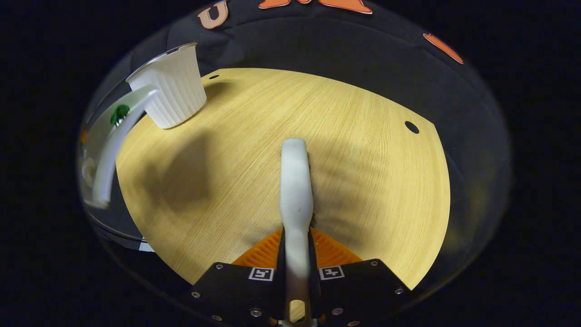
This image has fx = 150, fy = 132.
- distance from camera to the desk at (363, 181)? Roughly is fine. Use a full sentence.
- The z-distance from the camera to the desk at (363, 181) is 8 in.
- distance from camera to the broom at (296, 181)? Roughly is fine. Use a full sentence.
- The z-distance from the camera to the broom at (296, 181) is 6 in.
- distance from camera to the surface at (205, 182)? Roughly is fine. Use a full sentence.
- The z-distance from the camera to the surface at (205, 182) is 7 in.
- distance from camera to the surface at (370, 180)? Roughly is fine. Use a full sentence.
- The z-distance from the camera to the surface at (370, 180) is 8 in.
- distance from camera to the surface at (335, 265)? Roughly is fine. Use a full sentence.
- The z-distance from the camera to the surface at (335, 265) is 3 in.
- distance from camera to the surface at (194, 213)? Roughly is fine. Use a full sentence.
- The z-distance from the camera to the surface at (194, 213) is 6 in.
